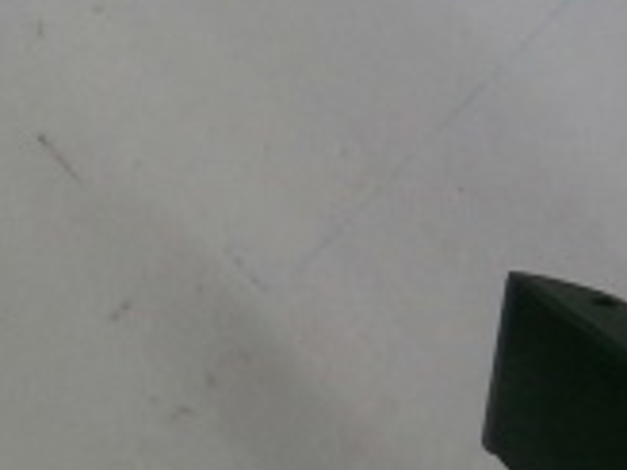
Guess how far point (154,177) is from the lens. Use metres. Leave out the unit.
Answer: 0.190
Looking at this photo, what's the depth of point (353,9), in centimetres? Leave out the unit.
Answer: 20.0
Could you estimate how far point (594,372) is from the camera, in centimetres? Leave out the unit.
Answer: 9.1
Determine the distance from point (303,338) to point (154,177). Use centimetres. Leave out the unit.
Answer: 5.0
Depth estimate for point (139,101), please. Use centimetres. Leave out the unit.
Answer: 19.3
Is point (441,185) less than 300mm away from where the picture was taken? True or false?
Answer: True
